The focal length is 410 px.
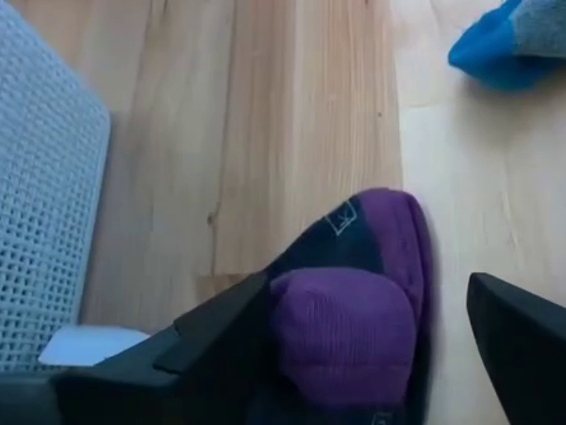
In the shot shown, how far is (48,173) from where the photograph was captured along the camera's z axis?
0.567ft

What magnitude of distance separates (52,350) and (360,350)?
0.122m

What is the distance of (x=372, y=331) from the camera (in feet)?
0.330

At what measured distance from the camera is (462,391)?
0.120m

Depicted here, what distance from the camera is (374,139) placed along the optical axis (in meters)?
0.163

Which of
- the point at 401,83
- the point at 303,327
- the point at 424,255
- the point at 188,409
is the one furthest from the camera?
the point at 401,83

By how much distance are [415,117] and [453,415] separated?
0.108 metres

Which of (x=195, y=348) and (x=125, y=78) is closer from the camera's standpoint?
(x=195, y=348)

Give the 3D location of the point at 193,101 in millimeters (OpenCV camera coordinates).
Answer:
(-43, -54, 209)

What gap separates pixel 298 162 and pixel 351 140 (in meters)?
0.024

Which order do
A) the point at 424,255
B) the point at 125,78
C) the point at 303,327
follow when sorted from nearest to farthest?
the point at 303,327 → the point at 424,255 → the point at 125,78

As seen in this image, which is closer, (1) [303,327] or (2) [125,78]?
(1) [303,327]

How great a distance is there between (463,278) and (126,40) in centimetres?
22.1

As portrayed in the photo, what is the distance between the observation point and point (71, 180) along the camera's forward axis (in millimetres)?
185

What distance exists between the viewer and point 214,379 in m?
0.073

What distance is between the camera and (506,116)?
0.144 meters

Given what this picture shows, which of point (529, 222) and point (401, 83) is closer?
point (529, 222)

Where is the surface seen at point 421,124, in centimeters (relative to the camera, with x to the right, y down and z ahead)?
(5.5, -3.5, 15.7)

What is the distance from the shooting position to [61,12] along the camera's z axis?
0.916 ft

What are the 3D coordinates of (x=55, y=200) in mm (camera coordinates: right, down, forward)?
(-89, -5, 174)

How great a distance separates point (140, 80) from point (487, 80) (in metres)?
0.174

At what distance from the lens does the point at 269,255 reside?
16.3 cm
